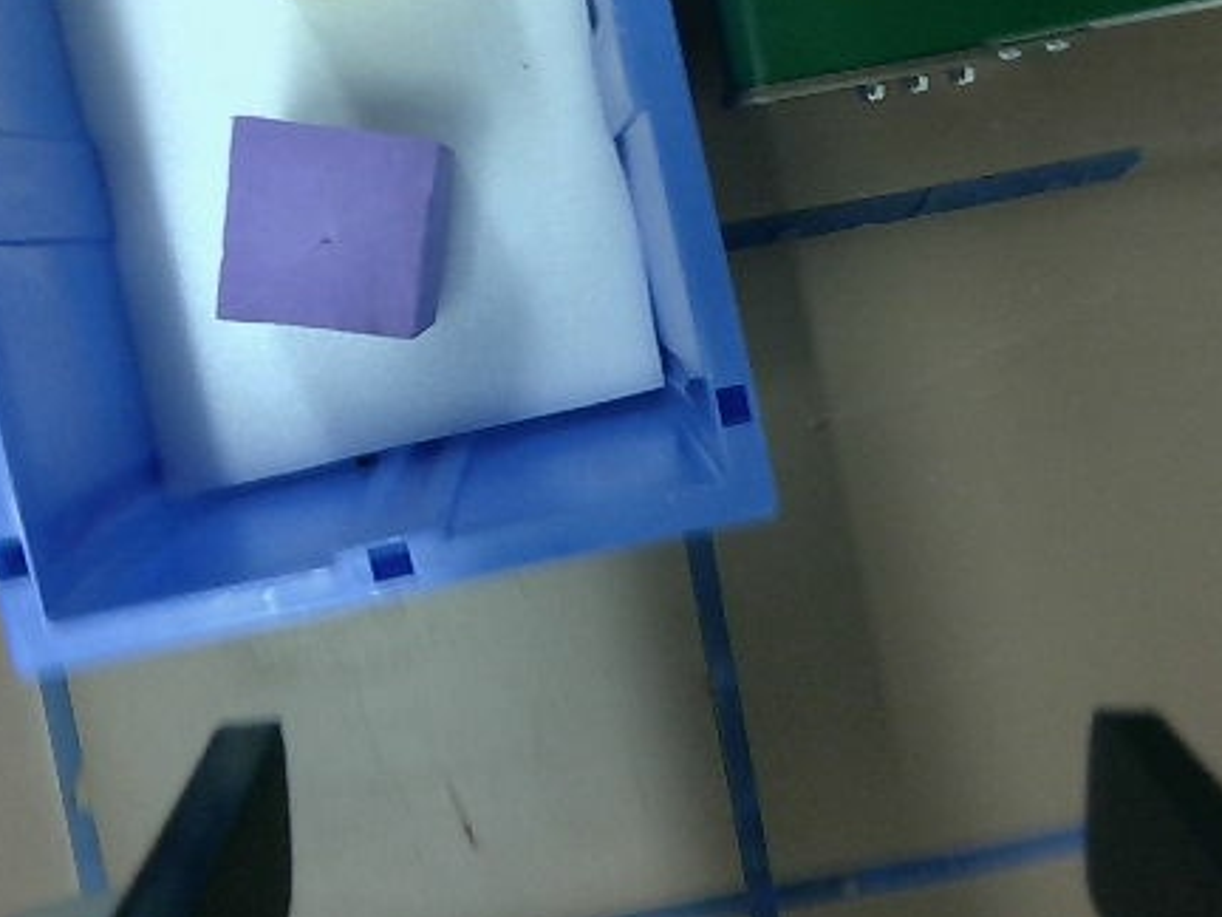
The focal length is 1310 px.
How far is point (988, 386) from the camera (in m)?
0.452
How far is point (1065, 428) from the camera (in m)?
0.452
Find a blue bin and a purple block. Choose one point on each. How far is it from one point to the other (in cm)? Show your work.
Blue bin: at (111, 567), depth ≈ 35.2 cm
Purple block: at (338, 213), depth ≈ 36.2 cm
Difference in the image plane ≈ 11.2 cm
Depth difference = 36.2 - 35.2 = 1.0 cm
Total distance = √(difference in the image plane² + depth difference²) = √(11.2² + 1.0²) = 11.2 cm
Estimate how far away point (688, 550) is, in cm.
45.2
